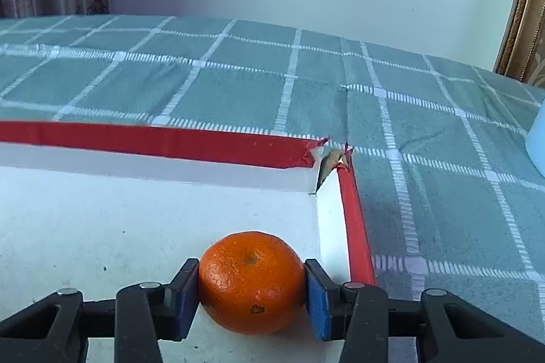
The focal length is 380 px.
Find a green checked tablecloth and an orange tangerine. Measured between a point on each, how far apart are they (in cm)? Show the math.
Green checked tablecloth: at (431, 125), depth: about 31.7 cm
Orange tangerine: at (252, 288), depth: about 12.1 cm
Difference across the image: about 18.6 cm
Depth difference = 31.7 - 12.1 = 19.6 cm
Distance = sqrt(difference across the image^2 + depth difference^2) = sqrt(18.6^2 + 19.6^2) = 27.0 cm
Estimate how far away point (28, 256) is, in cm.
17.3
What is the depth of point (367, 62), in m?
0.421
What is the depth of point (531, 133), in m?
0.312
